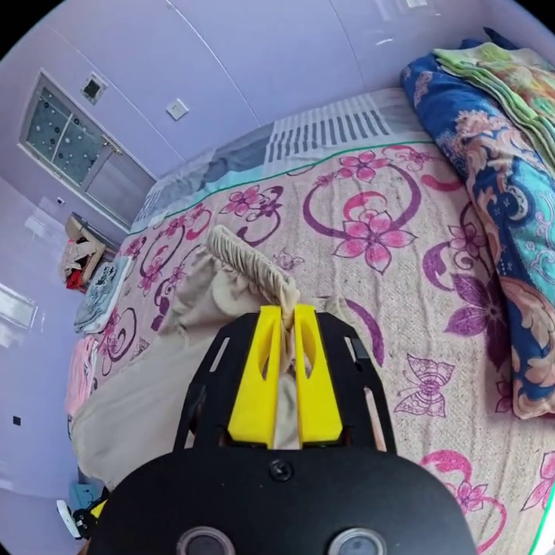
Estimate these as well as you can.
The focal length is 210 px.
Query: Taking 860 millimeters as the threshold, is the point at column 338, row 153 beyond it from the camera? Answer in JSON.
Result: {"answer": false}
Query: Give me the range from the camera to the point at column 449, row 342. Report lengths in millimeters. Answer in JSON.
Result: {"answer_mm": 222}
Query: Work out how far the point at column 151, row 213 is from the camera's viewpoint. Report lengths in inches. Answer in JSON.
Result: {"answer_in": 40.9}
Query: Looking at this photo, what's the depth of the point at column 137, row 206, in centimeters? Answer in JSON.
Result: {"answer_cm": 168.1}
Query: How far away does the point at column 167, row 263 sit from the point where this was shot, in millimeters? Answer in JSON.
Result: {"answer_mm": 659}
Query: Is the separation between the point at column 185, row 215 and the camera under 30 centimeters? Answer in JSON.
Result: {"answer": false}
